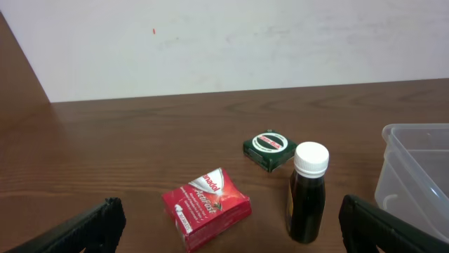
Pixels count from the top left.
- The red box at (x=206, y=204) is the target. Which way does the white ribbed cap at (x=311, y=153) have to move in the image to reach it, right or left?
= left
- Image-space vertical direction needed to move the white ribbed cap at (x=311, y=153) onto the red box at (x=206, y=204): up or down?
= down
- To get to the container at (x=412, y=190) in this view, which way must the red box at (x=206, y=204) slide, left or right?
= right
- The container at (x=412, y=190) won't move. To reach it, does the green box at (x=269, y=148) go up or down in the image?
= down
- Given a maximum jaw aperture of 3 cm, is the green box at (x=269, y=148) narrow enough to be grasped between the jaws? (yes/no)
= No.
